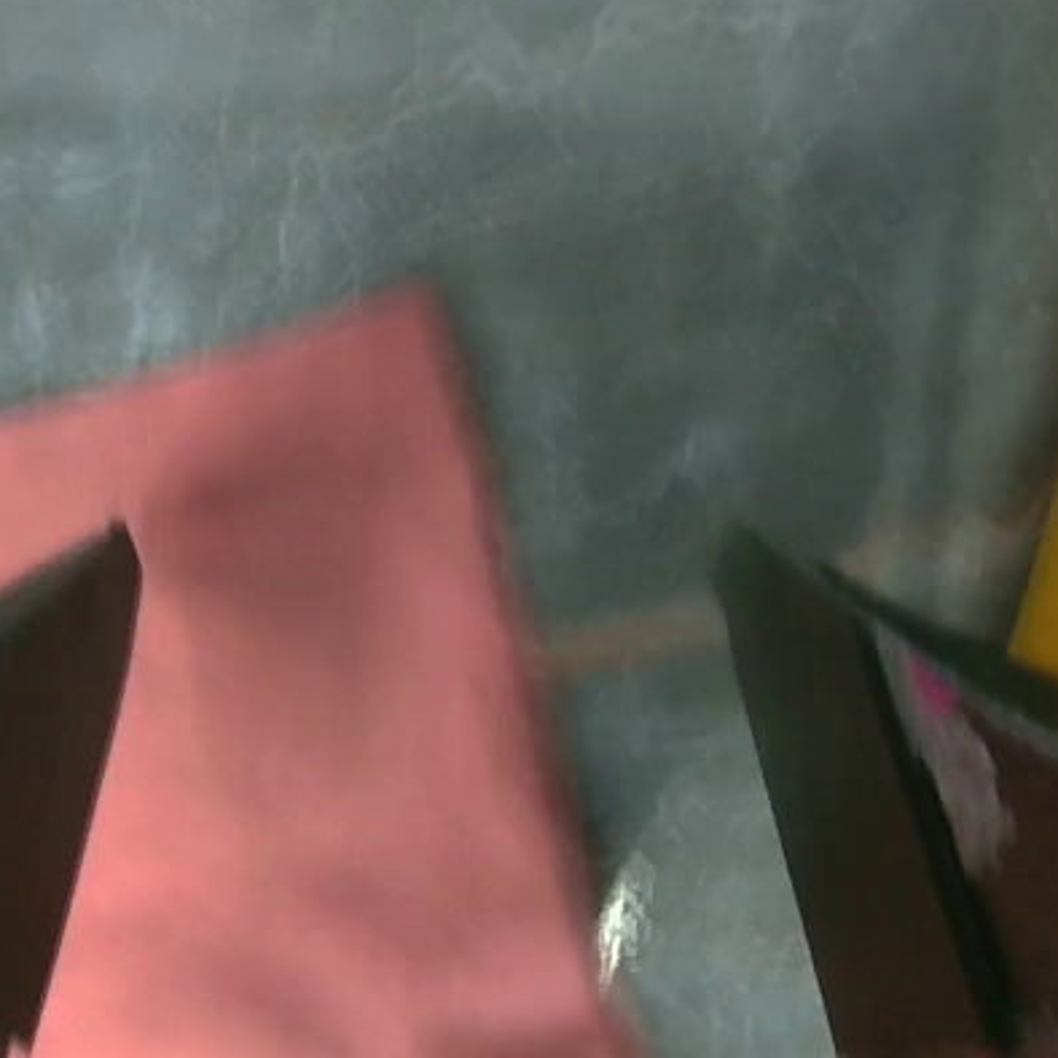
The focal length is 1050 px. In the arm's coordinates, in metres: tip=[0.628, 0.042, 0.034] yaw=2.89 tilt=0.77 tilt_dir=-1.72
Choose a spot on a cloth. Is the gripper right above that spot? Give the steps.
Cloth: at (331, 868)
Spot straight below the gripper: (435, 551)
Offset right in the picture ≈ -0.017 m
Offset up in the picture ≈ -0.053 m
Picture right, in the arm's axes = (cos(yaw), sin(yaw)) = (cos(2.89), sin(2.89)) = (-0.969, 0.249)
Picture up, in the arm's axes = (-sin(yaw), cos(yaw)) = (-0.249, -0.969)
Move = offset right * picture right + offset up * picture up = -0.017 * (-0.969, 0.249) + (-0.053) * (-0.249, -0.969) = (0.030, 0.047) m
Target = tip + move = (0.628, 0.042) + (0.030, 0.047) = (0.658, 0.089) m
Length of the move = sqrt(0.030^2 + 0.047^2) = 0.056 m
Lined up (within 0.02 m)? 0.056 >= 0.02, so no
